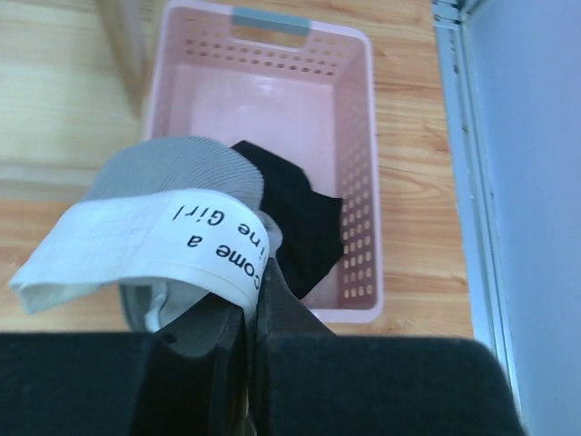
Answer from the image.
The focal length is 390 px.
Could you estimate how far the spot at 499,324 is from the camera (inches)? 19.1 inches
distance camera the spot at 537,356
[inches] 18.6 inches
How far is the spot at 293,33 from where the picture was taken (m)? 0.396 meters
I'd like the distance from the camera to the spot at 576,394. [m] 0.428 meters
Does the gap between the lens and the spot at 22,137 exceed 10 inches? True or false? True
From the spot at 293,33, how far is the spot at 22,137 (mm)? 291 millimeters
